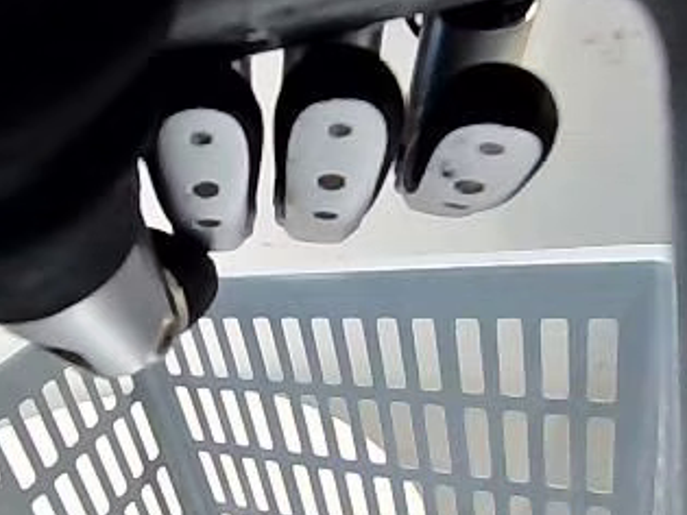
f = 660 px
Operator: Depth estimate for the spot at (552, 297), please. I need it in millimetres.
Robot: Somewhere near 251 millimetres.
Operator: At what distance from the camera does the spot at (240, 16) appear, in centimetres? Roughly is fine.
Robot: 6 centimetres, roughly.
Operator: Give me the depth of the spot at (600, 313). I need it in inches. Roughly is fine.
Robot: Roughly 10 inches from the viewpoint.
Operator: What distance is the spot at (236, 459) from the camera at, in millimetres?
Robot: I'd estimate 322 millimetres.
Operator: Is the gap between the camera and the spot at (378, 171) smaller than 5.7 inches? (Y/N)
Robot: Y
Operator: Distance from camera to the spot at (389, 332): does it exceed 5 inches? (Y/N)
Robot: Y
